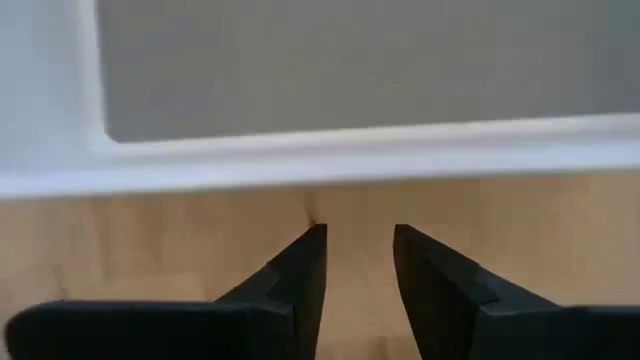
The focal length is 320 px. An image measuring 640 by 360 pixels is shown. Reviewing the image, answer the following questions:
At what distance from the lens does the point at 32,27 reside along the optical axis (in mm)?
139

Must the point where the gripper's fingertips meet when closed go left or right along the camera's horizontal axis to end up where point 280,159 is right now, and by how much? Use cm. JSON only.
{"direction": "left", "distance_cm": 2.8}

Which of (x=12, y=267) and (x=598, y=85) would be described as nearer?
(x=598, y=85)

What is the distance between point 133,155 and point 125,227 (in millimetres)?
31

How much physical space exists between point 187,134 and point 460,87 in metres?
0.113

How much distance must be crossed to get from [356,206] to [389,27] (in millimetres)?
73

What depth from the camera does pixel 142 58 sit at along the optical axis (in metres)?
0.134

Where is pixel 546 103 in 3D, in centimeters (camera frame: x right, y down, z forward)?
(8.7, -3.1, 12.5)

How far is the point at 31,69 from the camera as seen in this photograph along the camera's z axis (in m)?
0.139

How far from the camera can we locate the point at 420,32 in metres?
0.128

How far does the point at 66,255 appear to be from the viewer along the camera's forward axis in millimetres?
143

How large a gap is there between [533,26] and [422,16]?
0.043 m

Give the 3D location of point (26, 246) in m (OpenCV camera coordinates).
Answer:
(-0.134, 0.029, 0.144)

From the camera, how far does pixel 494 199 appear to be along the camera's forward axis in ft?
0.424

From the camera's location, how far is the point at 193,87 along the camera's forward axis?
134mm

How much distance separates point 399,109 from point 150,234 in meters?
0.117

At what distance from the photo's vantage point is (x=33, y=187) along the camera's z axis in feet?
0.467

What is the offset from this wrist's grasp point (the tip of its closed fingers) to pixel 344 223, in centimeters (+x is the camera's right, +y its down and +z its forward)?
(-0.1, -0.2, 2.4)

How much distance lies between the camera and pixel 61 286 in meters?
0.145

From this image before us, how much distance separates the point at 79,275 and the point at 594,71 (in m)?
0.230

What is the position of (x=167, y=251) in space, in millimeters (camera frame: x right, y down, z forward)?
(-67, 30, 139)

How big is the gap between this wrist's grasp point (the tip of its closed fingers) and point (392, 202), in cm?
3.1

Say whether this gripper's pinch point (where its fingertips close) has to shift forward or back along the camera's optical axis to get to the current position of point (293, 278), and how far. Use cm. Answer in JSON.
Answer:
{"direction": "back", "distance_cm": 3.9}
